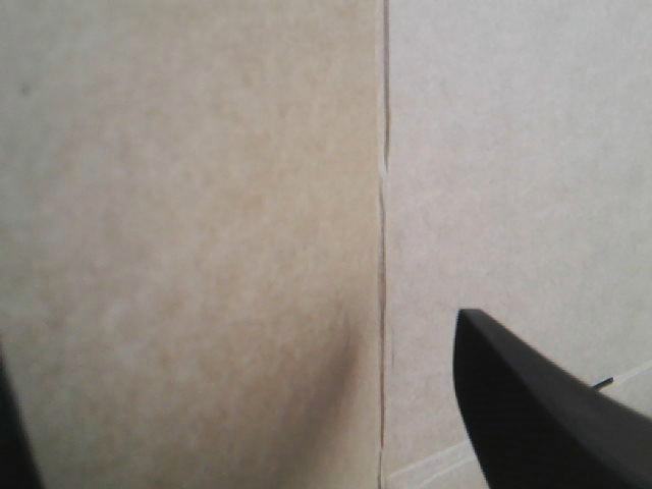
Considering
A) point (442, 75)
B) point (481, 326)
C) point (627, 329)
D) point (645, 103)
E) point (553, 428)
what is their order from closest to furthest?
point (553, 428) → point (481, 326) → point (442, 75) → point (645, 103) → point (627, 329)

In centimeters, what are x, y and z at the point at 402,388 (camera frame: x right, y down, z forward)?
(2.8, 5.8, 17.4)

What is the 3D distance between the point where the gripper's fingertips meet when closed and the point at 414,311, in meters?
0.054

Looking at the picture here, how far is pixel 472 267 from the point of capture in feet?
0.567

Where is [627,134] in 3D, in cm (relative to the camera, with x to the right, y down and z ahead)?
(11.4, -3.2, 19.1)

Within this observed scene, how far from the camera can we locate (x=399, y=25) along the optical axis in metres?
0.135

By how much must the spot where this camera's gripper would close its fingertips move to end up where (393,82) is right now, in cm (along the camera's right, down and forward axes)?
(1.8, -6.9, 1.8)

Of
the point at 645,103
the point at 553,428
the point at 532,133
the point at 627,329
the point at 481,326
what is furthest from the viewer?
the point at 627,329

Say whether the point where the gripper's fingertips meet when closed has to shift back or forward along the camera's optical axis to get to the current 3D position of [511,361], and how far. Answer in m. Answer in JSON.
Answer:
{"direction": "back", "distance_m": 0.029}

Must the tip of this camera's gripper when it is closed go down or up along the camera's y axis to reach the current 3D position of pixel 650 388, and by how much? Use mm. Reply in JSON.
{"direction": "down", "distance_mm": 53}

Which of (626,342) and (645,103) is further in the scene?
(626,342)

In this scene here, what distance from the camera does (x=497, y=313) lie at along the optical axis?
18.5 centimetres

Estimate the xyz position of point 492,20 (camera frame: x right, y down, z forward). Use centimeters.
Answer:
(5.0, -5.8, 14.9)

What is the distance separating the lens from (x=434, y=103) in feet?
0.482

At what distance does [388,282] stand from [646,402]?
18.7cm

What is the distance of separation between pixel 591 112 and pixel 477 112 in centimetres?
5.2

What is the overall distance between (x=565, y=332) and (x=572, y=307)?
0.011 metres

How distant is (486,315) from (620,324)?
0.495 ft

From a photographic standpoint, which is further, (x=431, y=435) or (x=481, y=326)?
(x=431, y=435)

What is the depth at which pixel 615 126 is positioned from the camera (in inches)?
7.35

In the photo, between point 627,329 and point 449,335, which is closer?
point 449,335

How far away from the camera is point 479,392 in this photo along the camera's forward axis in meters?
0.103

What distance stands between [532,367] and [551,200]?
0.108 meters

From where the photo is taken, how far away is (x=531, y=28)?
0.510 ft

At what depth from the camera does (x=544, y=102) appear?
167 millimetres

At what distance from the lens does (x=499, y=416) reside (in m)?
0.094
